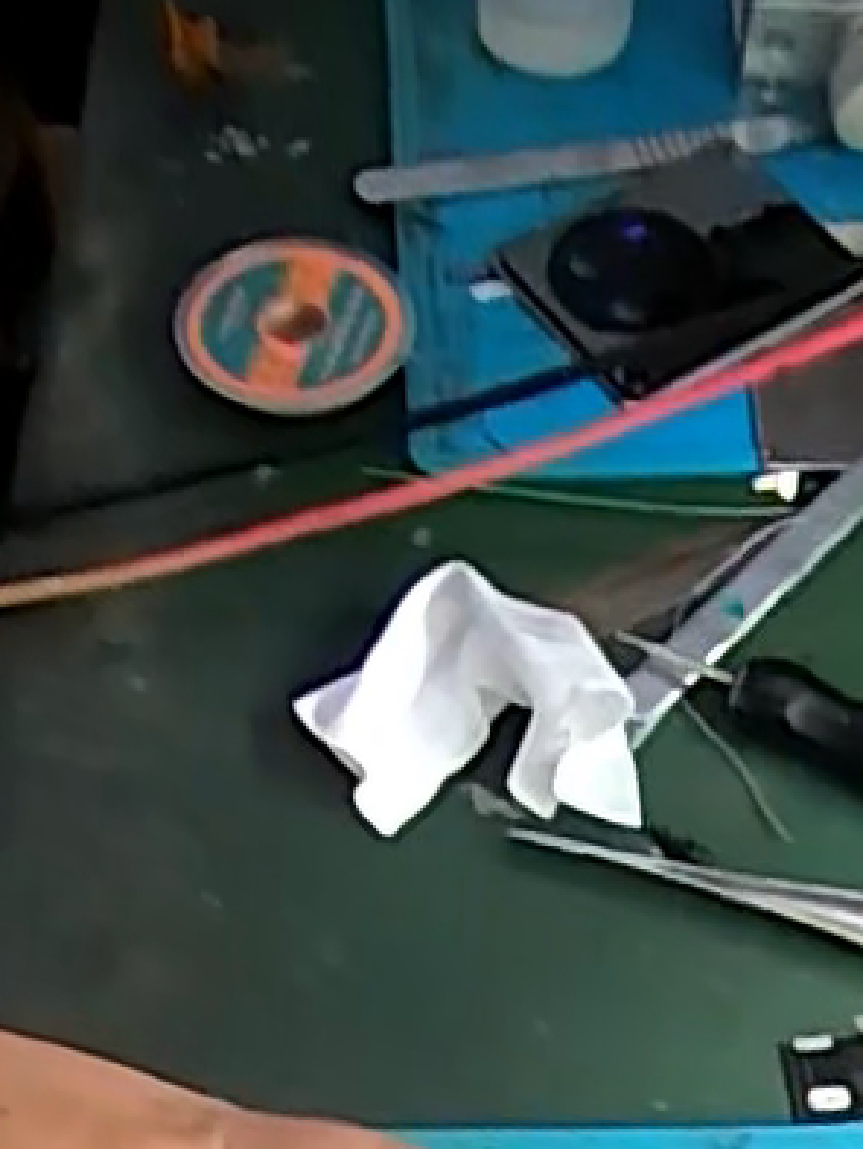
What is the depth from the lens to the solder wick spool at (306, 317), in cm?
36.3
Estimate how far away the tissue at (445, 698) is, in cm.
31.7
